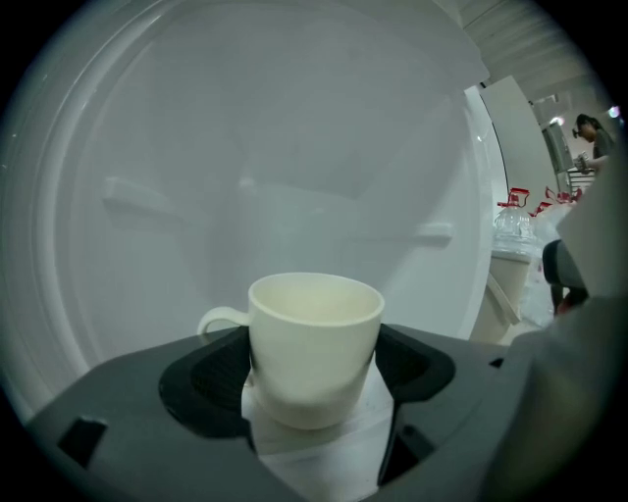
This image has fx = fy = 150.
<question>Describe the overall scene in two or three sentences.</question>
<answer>A gripper with dark jaws holds a cream-coloured cup in front of a large, smooth, pale surface. On the right, clear plastic containers with red tops stand near a pale ledge. Farther back, a dark-haired person is visible in a bright room.</answer>
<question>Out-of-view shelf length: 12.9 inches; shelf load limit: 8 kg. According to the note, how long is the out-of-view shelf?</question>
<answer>12.9 inches</answer>
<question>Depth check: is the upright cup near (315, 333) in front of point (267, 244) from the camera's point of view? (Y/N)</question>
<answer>Y.</answer>
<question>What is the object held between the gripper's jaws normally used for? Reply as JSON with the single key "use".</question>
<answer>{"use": "holding drinks"}</answer>
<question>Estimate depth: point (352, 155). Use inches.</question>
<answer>About 8 inches.</answer>
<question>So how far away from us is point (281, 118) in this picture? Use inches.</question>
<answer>About 7 inches.</answer>
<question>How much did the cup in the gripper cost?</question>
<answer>The photo can't tell us that.</answer>
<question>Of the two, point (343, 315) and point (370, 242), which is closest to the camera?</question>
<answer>Point (343, 315).</answer>
